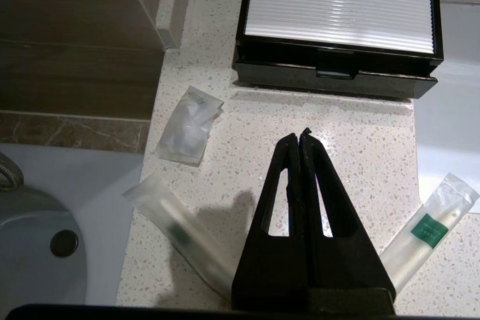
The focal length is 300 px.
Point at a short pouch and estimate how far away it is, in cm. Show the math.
Pixel: (188, 125)
Opposite edges: (175, 161), (205, 93)
Apparent size = √((205 − 175)² + (161 − 93)²) = 74 px
Actual size ≈ 8.2 cm
Distance from the camera = focal length × actual size / apparent size = 300 × 8.2 / 74 = 33.2 cm
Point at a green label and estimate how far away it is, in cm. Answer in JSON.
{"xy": [427, 233], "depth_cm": 31.0}
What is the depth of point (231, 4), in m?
0.396
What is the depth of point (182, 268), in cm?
30.7
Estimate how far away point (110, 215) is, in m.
0.542
